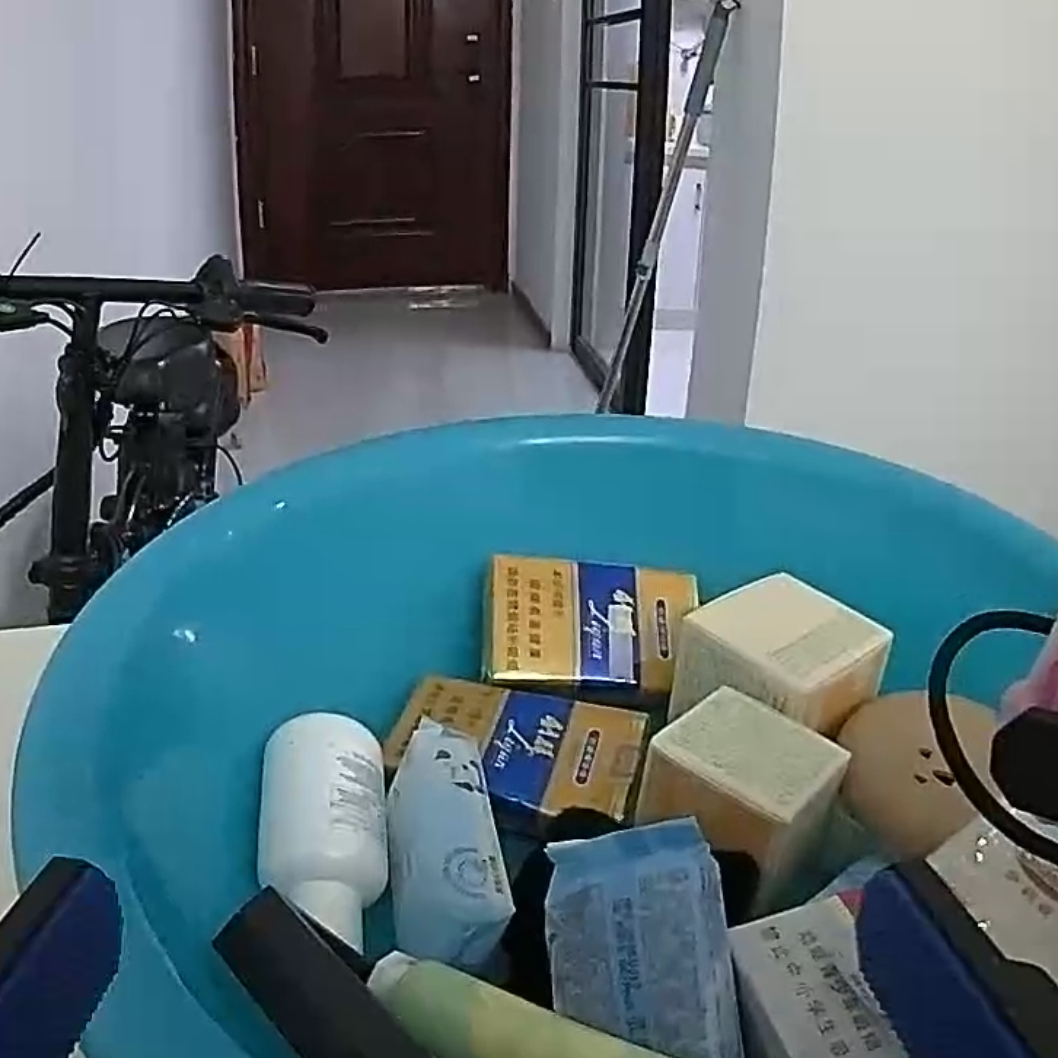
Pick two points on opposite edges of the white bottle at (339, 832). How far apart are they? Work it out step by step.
Actual span: about 3.9 cm
Edges: (257, 832), (386, 832)
Apparent span = 386 - 257 = 129 px
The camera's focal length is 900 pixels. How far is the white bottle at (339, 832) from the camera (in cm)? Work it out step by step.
Depth = focal length * actual span / apparent span = 900 * 3.9 / 129 = 27.2 cm
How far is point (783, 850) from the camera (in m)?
0.243
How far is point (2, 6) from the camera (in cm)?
107.1
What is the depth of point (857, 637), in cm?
29.9
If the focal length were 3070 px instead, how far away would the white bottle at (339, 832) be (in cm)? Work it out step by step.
Depth = focal length * actual span / apparent span = 3070 * 3.9 / 129 = 92.8 cm
